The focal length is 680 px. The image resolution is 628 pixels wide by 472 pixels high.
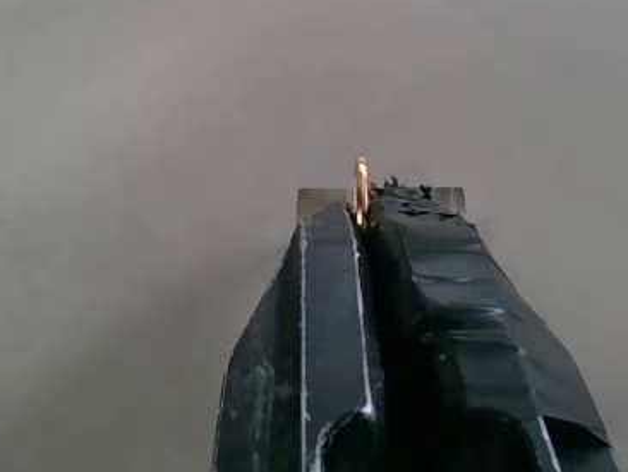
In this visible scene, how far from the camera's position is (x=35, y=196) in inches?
5.64

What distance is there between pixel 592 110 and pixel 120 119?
11.0cm

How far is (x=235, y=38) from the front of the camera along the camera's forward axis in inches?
6.47

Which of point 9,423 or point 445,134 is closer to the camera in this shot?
point 9,423

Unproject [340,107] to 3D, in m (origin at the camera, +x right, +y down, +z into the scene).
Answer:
(0.006, -0.031, 0.153)

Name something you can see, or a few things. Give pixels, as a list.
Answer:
- gold coin [361,186]

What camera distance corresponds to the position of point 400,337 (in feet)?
0.225

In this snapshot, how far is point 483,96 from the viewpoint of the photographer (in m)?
0.156

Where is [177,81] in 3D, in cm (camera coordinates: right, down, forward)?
(-3.3, -3.8, 15.8)

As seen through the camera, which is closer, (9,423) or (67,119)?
(9,423)

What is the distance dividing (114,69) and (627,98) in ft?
0.407

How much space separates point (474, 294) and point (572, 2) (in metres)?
0.134

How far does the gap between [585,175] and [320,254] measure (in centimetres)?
9.3

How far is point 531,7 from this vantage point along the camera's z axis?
17.0cm

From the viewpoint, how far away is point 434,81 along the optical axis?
0.158 metres

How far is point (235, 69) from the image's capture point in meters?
0.159

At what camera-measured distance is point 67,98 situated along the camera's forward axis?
0.510ft
